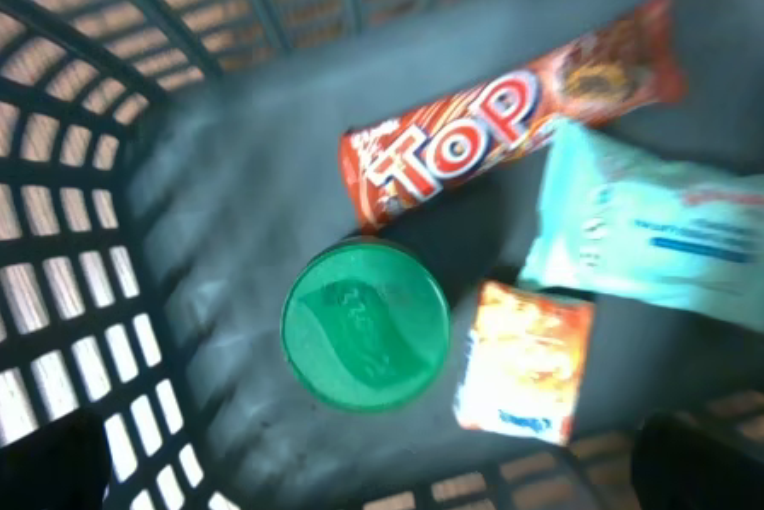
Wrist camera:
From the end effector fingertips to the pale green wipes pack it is 23 cm.
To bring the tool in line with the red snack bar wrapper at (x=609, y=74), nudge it right.
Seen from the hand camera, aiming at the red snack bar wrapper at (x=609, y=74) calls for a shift up.
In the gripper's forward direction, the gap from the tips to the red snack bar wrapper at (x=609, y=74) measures 21 cm.
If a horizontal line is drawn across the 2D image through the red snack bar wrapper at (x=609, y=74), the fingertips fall below it.
